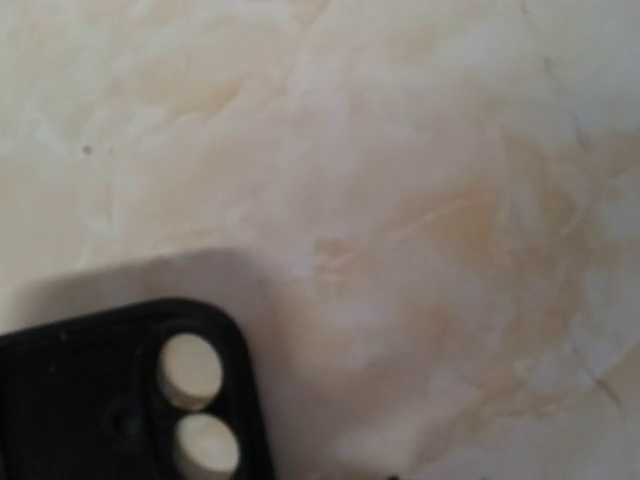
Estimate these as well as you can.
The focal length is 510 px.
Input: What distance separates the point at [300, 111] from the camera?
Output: By my estimate, the point at [300, 111] is 4.4 in from the camera.
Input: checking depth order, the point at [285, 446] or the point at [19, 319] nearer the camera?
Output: Of the point at [285, 446] and the point at [19, 319], the camera is closer to the point at [285, 446].
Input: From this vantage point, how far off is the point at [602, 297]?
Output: The estimated depth of the point at [602, 297] from the camera is 3.6 in.
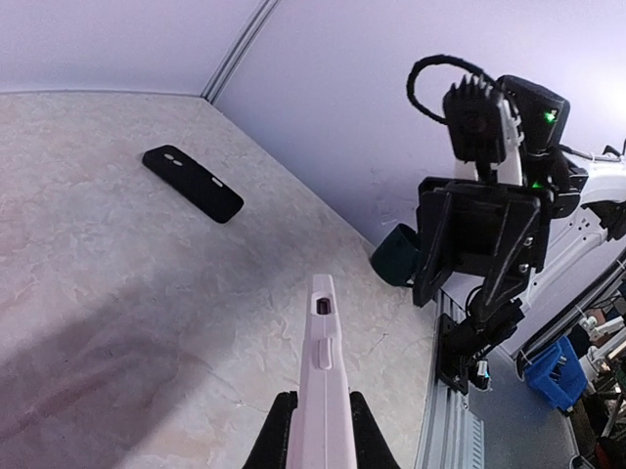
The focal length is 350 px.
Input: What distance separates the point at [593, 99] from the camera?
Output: By my estimate, the point at [593, 99] is 20.4 in from the camera.
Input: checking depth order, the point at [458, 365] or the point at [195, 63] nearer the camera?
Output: Of the point at [458, 365] and the point at [195, 63], the camera is closer to the point at [458, 365].
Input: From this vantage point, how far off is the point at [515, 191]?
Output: The estimated depth of the point at [515, 191] from the camera is 8.2 in.
